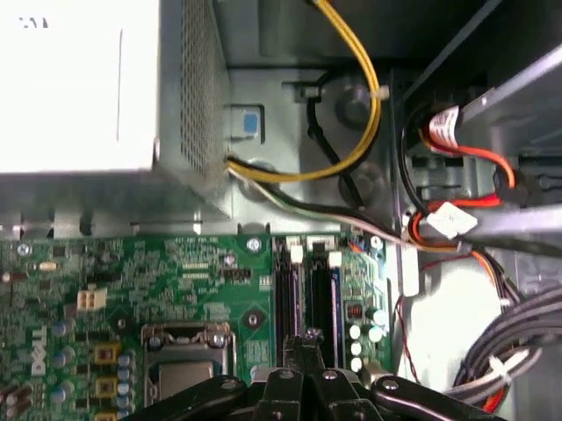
The green board at (133, 281) is at a depth of 202 mm.
When the grey power box at (80, 88) and pixel (239, 94) are compared by camera distance, the farther is pixel (239, 94).
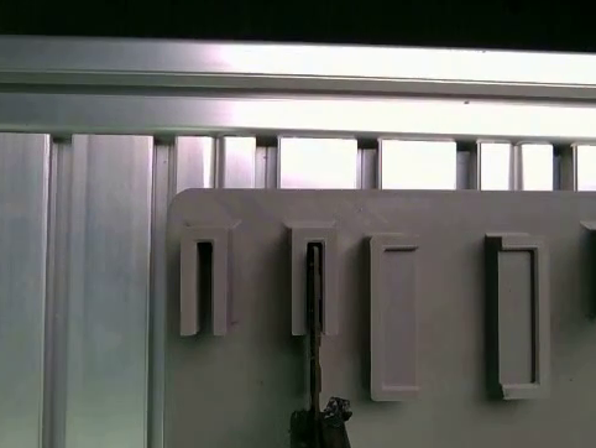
The grey fixture plate at (432, 437) is at a depth of 187 mm.
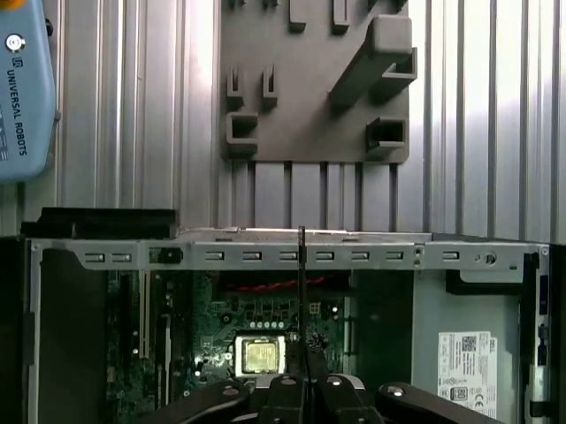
The processor at (261, 356) is at a depth of 361 mm.
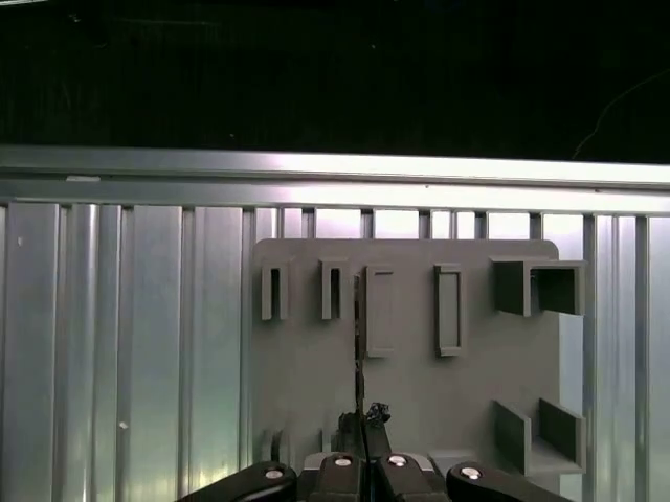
Pixel (35, 117) is at a depth of 1031 mm.
